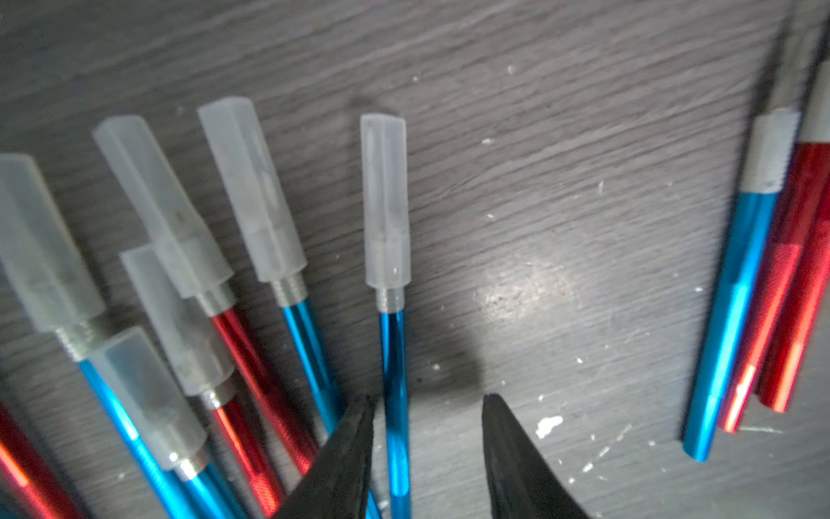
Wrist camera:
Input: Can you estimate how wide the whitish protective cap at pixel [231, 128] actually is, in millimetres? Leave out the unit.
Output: 12
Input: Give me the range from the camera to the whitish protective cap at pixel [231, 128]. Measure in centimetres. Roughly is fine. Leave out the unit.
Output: 7
